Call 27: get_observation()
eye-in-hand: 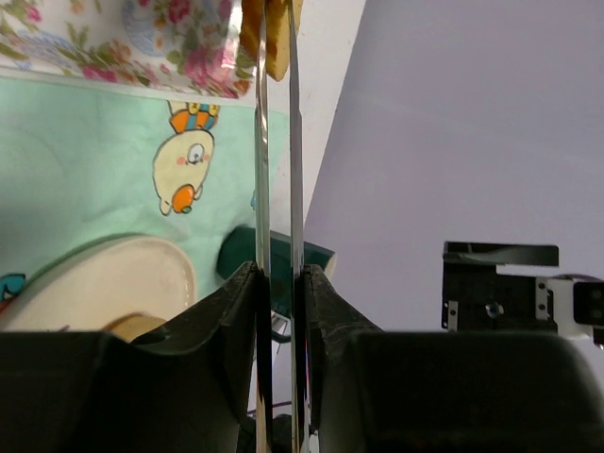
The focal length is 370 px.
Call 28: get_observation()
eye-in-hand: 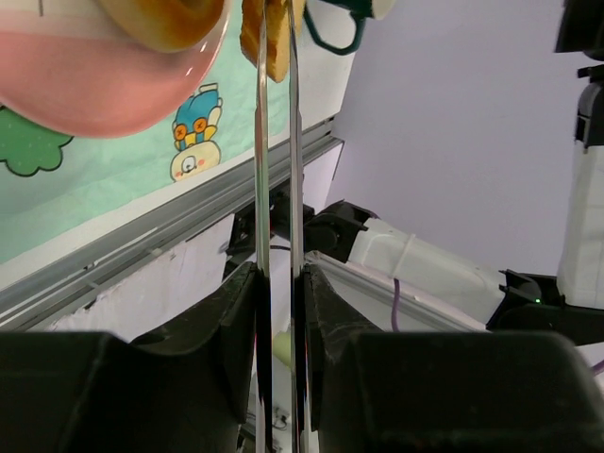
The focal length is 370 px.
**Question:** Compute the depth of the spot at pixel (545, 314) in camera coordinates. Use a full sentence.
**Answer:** The spot at pixel (545, 314) is at a depth of 0.418 m.

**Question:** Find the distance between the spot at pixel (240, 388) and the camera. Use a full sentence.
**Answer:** The camera sees the spot at pixel (240, 388) at a depth of 0.110 m.

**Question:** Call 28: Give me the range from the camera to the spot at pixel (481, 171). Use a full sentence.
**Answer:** The spot at pixel (481, 171) lies at roughly 0.700 m from the camera.

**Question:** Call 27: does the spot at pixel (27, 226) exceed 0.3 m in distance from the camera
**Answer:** No.

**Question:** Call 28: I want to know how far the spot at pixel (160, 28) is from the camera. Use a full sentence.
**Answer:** The picture puts the spot at pixel (160, 28) at a depth of 0.213 m.

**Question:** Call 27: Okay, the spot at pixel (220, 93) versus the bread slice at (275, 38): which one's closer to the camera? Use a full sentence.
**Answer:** Weighing the spot at pixel (220, 93) against the bread slice at (275, 38) for camera distance, the nearer is the bread slice at (275, 38).

